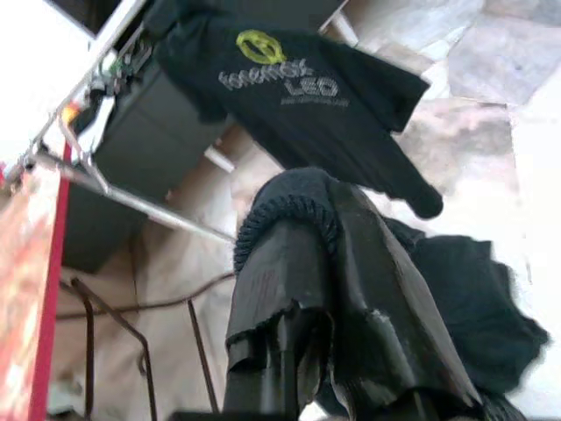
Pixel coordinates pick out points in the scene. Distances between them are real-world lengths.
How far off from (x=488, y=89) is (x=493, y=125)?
129mm

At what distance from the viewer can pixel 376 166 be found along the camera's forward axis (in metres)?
0.713

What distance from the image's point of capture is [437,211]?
79.1cm

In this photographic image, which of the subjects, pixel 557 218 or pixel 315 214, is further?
pixel 557 218

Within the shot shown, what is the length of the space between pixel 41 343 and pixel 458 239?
0.593 meters

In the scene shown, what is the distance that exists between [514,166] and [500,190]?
7.2 centimetres

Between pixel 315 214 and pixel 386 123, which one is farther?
pixel 386 123

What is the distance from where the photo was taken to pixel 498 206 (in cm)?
85.9

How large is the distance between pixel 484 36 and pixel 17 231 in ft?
4.633

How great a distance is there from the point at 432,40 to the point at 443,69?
157 millimetres

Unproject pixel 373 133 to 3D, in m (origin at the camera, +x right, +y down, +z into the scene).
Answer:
(0.174, -0.135, 0.658)

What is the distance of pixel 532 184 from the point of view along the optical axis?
2.735ft

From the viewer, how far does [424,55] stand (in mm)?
1209

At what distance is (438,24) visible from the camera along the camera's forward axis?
48.32 inches

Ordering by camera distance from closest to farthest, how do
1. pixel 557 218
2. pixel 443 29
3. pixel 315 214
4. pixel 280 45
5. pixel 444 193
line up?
pixel 315 214 < pixel 280 45 < pixel 557 218 < pixel 444 193 < pixel 443 29

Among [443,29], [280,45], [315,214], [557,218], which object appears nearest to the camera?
[315,214]

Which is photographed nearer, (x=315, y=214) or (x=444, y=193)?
(x=315, y=214)

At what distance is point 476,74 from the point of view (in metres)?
1.045

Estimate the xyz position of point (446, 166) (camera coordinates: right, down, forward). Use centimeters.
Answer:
(46.4, -11.2, 98.5)

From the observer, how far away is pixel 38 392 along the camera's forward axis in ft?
1.553

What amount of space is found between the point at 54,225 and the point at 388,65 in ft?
2.255

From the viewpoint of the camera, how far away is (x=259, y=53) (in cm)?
56.9

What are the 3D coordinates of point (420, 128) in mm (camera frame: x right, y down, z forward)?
(432, -240, 1091)
